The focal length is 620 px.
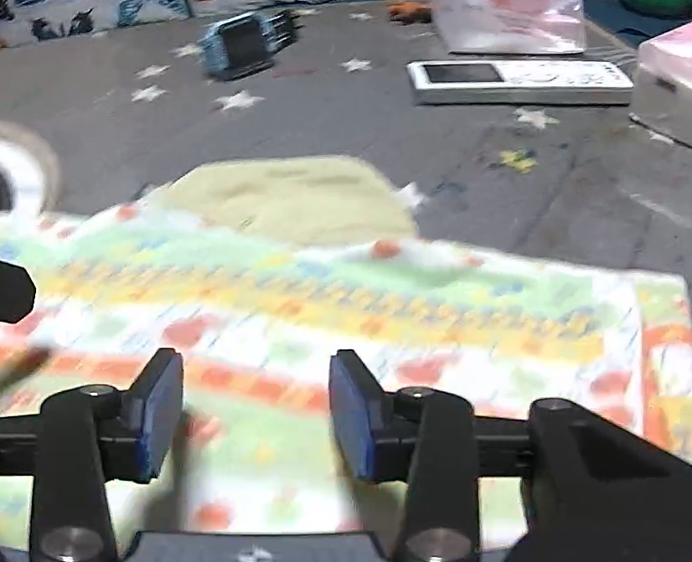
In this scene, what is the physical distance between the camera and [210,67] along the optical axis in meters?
0.43

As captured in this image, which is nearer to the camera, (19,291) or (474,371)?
(19,291)

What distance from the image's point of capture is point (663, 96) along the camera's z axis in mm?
346

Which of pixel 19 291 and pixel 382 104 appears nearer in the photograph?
pixel 19 291

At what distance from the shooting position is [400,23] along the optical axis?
522 millimetres

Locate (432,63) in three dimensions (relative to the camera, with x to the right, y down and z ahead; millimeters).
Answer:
(63, -148, 409)

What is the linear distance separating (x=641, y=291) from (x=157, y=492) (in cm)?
18.6

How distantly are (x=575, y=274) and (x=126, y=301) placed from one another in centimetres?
17.1

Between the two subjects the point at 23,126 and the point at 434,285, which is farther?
the point at 23,126

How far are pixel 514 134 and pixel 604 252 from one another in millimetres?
116

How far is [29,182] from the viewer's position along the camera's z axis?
12.87 inches

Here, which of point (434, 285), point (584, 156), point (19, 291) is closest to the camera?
point (19, 291)

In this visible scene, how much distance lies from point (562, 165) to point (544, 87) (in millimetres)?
81

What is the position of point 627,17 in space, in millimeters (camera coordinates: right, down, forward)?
(839, -724, 1556)

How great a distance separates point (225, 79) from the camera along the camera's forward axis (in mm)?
428

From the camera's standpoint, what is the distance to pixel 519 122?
14.59 inches

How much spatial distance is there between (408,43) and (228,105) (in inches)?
6.85

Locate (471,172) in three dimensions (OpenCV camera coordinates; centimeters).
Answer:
(6.7, -5.6, 32.4)

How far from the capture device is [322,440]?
17.3 cm

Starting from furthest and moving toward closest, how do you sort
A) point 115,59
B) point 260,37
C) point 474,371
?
point 115,59, point 260,37, point 474,371

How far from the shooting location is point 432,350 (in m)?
0.20

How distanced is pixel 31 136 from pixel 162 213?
19.5cm

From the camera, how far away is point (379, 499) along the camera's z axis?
6.24 inches
